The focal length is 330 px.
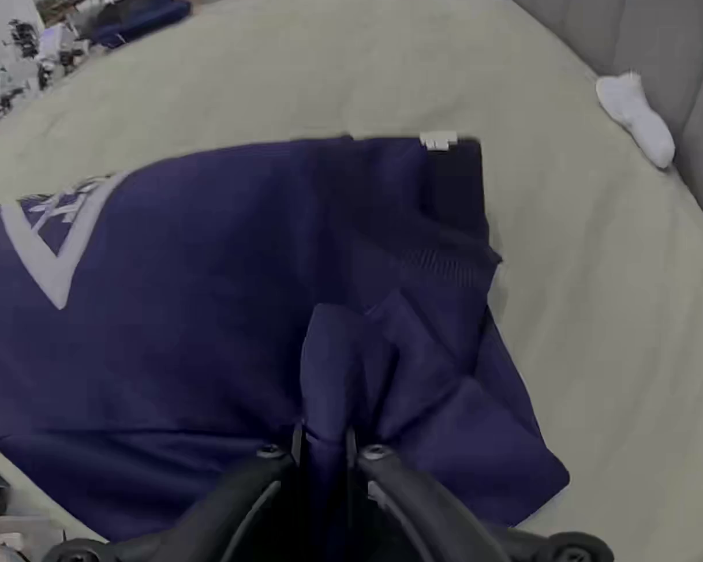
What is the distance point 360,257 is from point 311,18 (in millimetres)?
525

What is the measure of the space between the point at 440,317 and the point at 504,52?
0.410 metres

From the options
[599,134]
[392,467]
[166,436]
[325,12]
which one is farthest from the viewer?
[325,12]

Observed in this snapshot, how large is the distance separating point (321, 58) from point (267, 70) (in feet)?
0.206

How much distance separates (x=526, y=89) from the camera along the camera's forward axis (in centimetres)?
27.3

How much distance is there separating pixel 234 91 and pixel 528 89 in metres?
0.306

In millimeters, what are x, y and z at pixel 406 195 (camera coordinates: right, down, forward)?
(23, -36, 135)

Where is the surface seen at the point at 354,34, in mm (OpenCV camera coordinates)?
(10, -333, 364)

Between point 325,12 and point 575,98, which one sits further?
point 325,12

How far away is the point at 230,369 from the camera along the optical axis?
0.331ft

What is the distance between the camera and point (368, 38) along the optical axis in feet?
1.151

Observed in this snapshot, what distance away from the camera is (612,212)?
0.196 meters

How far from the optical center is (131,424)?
87 millimetres

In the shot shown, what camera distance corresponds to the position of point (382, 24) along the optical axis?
1.269ft

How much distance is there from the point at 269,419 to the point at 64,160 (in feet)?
1.348

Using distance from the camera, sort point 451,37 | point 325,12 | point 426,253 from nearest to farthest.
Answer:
point 426,253 < point 451,37 < point 325,12

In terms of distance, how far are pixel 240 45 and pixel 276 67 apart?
0.138m

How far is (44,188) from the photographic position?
25.0 centimetres

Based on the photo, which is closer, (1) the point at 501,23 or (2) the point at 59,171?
(2) the point at 59,171

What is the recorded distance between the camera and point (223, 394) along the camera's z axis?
0.316 feet

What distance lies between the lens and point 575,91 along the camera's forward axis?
278mm

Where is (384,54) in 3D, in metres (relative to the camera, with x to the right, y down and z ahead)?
(0.042, -0.257, 0.317)
